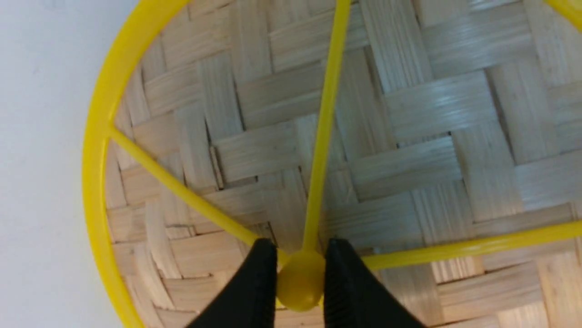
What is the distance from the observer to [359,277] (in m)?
0.093

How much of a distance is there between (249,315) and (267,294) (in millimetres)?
16

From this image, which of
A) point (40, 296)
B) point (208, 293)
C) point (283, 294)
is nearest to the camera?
point (283, 294)

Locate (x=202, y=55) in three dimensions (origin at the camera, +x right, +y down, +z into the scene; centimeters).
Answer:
(-3.1, -3.9, 14.2)

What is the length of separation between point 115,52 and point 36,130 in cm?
6.5

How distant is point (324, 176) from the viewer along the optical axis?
13.1 centimetres

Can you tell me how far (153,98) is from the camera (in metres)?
0.148

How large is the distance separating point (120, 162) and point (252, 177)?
0.054 m

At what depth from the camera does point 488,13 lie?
11.1 cm

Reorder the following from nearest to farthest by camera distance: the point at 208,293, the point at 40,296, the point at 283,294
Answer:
the point at 283,294, the point at 208,293, the point at 40,296

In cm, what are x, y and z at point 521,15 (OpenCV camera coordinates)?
(6.0, -4.0, 10.9)

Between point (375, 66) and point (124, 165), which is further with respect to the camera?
point (124, 165)

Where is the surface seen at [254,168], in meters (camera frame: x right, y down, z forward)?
(-0.013, 0.000, 0.137)

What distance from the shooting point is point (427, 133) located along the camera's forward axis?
0.116 metres

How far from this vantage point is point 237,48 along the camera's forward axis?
137 millimetres

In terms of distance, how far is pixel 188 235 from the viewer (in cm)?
14.7

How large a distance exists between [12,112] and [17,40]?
3.1cm

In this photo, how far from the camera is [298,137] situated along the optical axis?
13.3cm

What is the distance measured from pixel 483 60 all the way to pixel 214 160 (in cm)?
8.7

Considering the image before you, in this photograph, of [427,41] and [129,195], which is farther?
[129,195]

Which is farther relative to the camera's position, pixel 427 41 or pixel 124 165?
pixel 124 165

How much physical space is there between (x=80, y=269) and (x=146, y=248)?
0.065 meters

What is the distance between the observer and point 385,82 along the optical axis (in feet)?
0.392
